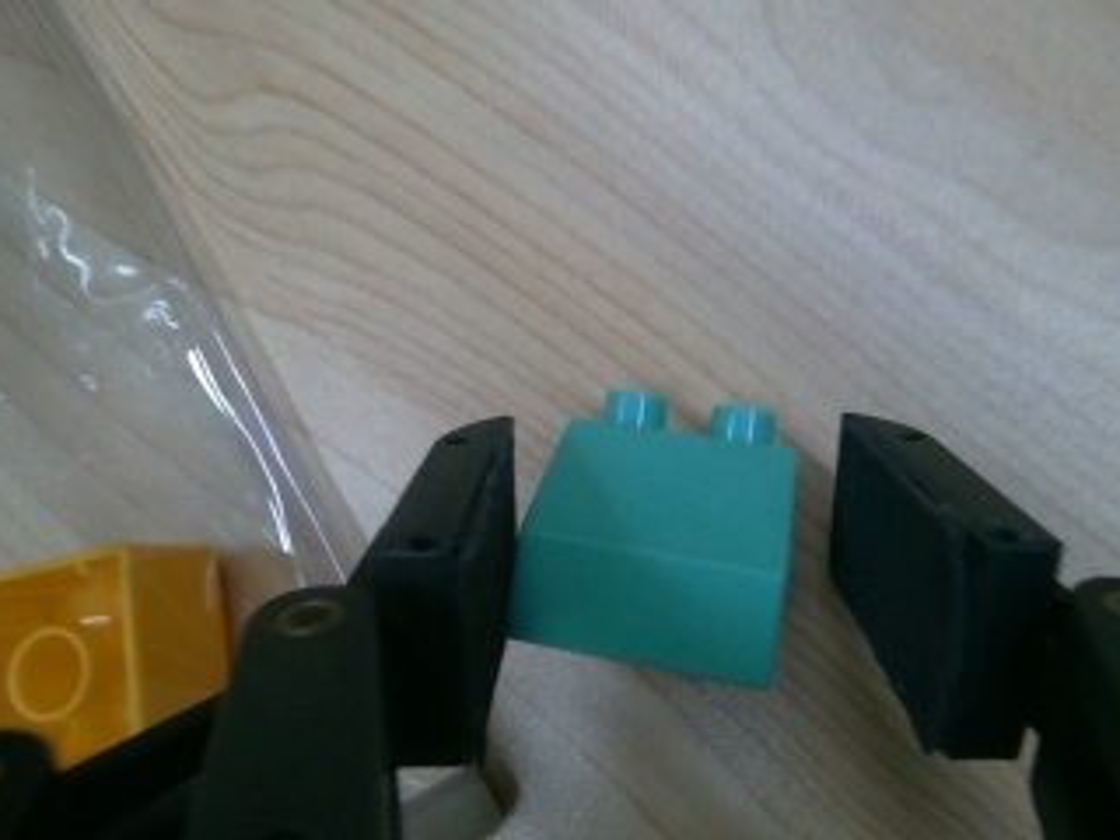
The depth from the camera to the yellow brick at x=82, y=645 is 10.8 cm.
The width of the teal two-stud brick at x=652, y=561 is 2.8 cm.
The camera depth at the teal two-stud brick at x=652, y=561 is 8.7 cm.
